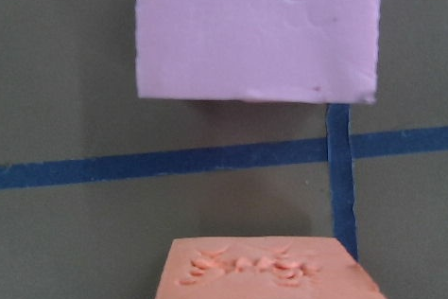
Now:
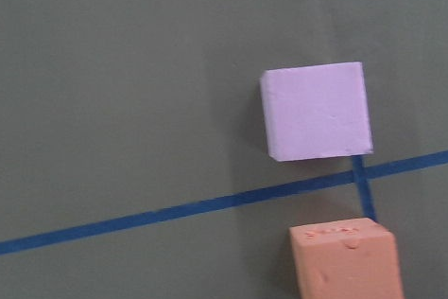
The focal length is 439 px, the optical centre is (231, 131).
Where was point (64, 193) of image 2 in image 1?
out of view
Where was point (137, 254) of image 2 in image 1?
out of view
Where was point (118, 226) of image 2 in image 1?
out of view
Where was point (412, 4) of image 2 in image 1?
out of view
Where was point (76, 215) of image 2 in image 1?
out of view
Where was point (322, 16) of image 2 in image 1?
out of view
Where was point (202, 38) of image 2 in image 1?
out of view
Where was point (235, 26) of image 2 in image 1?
out of view
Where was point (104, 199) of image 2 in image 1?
out of view
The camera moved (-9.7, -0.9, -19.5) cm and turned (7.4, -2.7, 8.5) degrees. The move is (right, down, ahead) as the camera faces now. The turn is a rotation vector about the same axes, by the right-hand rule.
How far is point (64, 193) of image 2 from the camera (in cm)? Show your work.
Same point in image 1: out of view, so can't triangulate
Depth ≈ 37.1 cm
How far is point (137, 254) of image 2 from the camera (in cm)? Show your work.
Same point in image 1: out of view, so can't triangulate
Depth ≈ 37.0 cm
